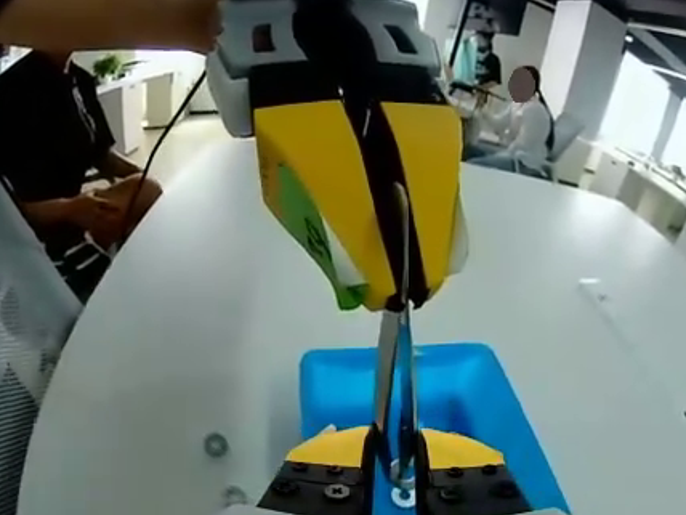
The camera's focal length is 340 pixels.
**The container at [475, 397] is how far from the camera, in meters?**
Approximately 0.199 m.

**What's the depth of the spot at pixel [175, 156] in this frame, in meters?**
2.639 m or so.

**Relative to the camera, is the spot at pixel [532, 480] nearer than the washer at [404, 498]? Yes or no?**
yes

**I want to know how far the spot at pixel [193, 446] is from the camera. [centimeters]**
The depth is 17.4 cm.

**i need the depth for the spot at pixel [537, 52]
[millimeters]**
Looks like 3138 mm.

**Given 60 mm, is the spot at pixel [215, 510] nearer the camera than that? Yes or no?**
no

